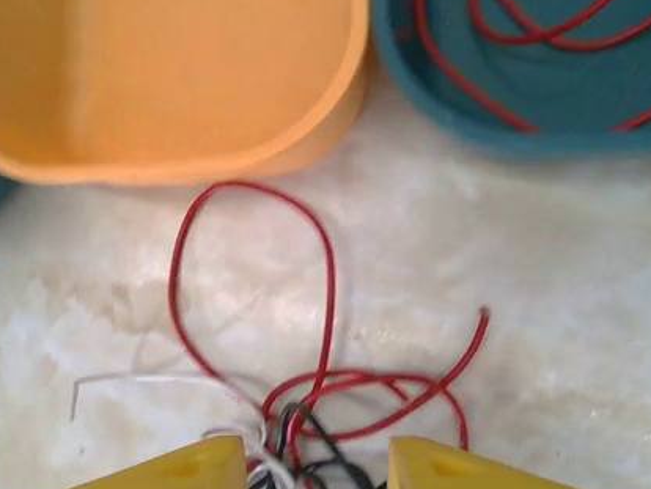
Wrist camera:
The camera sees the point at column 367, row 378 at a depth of 246 mm.
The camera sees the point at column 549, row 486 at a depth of 75 mm.
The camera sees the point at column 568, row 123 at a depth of 240 mm.
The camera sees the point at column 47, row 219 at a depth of 289 mm.
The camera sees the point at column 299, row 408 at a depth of 249 mm.
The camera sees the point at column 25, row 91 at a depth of 260 mm.
